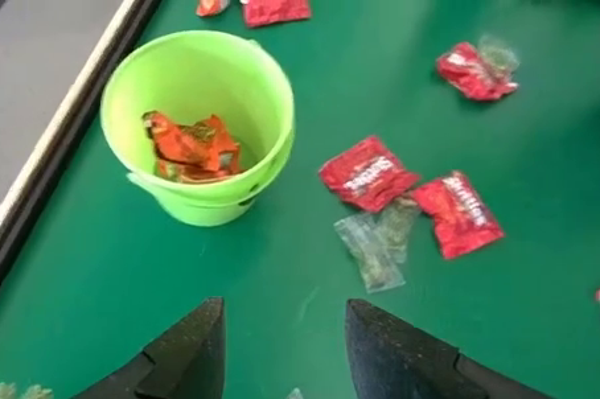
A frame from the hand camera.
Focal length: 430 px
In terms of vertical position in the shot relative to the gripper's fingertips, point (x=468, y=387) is further down.
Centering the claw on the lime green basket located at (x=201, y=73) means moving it 0.05 m to the left and 0.07 m up.
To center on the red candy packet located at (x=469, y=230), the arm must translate right.
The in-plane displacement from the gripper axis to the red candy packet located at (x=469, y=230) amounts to 0.21 m to the right and 0.08 m down.
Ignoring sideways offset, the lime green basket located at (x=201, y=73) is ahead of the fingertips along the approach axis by 0.32 m.
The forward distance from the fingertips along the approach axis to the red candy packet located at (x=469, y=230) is 0.30 m.
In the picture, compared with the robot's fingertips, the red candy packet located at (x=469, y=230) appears higher.
